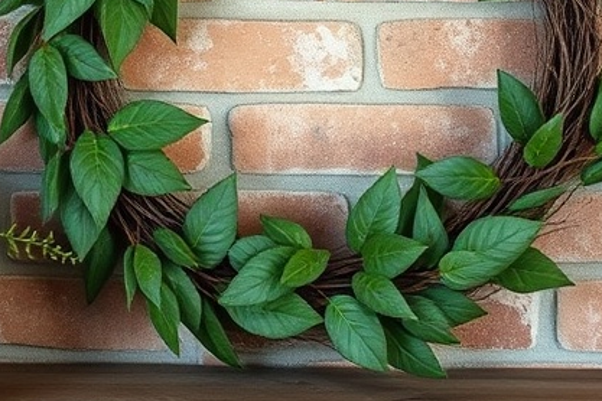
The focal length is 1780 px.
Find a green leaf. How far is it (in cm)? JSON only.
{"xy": [48, 93], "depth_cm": 120.3}
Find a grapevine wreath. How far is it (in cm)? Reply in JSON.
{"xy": [384, 222], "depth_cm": 121.9}
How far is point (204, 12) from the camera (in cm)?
128.5
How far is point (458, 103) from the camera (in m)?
1.284
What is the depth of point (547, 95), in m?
1.243
